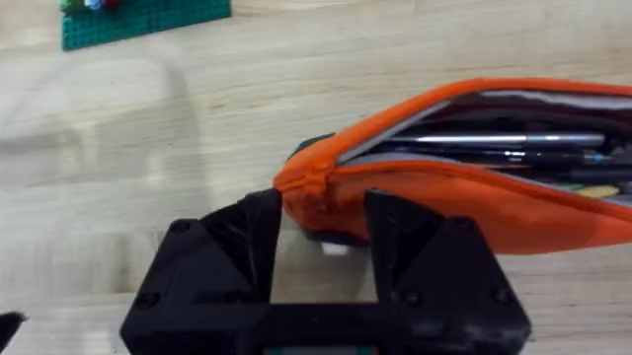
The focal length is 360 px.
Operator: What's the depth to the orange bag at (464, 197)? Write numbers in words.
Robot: One hundred ninety-five millimetres
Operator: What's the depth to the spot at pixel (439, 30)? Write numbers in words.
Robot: Two hundred ninety-four millimetres
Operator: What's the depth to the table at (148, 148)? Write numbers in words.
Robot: Three hundred one millimetres
